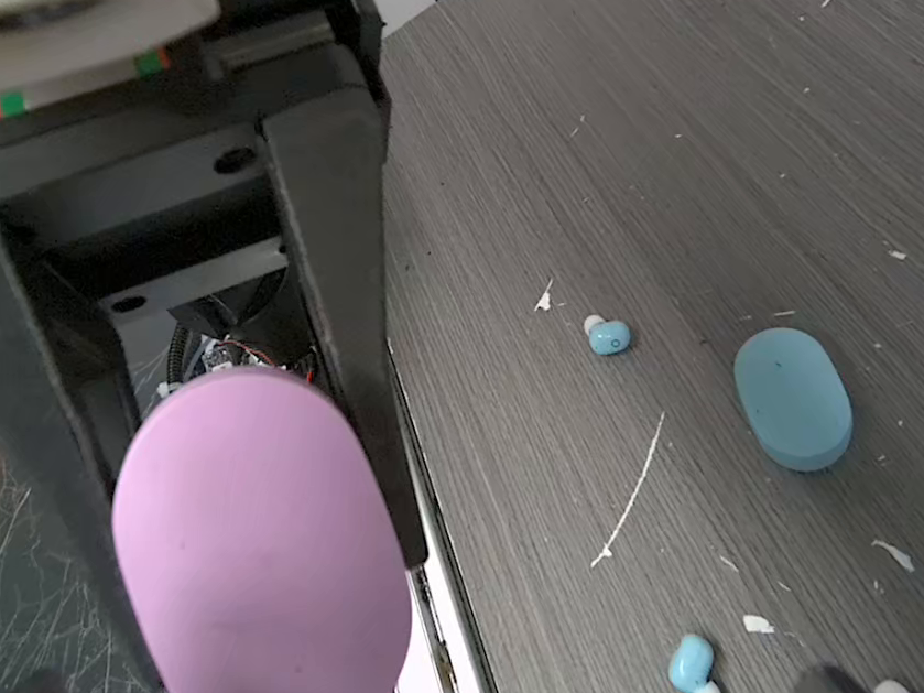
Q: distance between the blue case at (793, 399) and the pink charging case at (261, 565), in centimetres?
27.3 cm.

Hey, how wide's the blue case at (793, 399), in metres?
0.042 m.

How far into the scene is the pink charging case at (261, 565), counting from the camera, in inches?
4.4 in.

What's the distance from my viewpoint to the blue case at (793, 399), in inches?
12.5 in.

